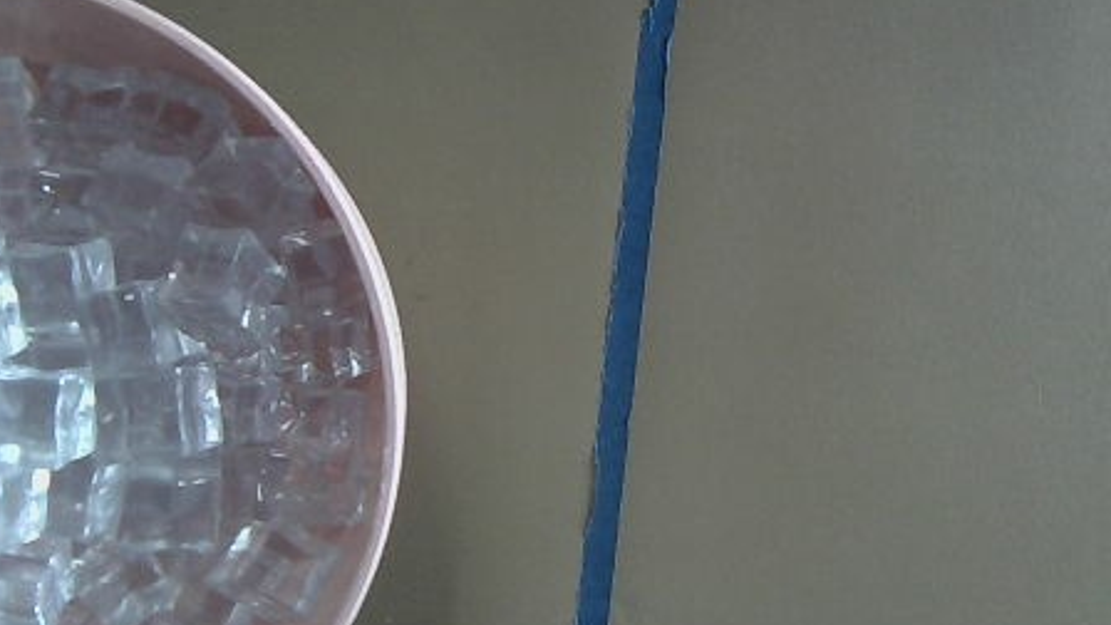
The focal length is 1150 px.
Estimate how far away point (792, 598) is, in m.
0.355
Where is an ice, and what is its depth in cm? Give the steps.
Location: (274, 566)
Endpoints: (252, 606), (296, 526)
Size in pixels = √((296 − 252)² + (606 − 526)²) = 91 px
True size ≈ 2.5 cm
Distance from the camera = focal length × true size / size in pixels = 1150 × 2.5 / 91 = 31.6 cm
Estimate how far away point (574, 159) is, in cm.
34.9
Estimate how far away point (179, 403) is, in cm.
29.9
